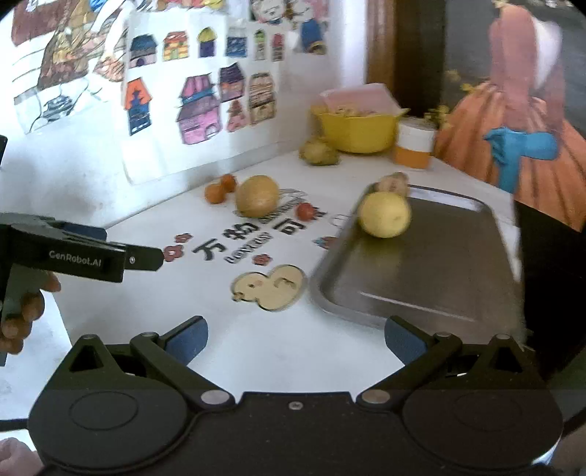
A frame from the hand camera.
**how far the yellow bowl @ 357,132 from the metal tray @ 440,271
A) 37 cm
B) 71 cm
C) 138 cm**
A) 37 cm

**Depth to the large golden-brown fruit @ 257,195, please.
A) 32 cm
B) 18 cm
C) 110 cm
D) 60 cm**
A) 32 cm

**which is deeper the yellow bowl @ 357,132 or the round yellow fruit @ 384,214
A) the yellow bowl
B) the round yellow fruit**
A) the yellow bowl

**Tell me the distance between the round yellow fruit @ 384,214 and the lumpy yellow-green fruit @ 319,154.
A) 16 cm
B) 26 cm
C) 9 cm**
B) 26 cm

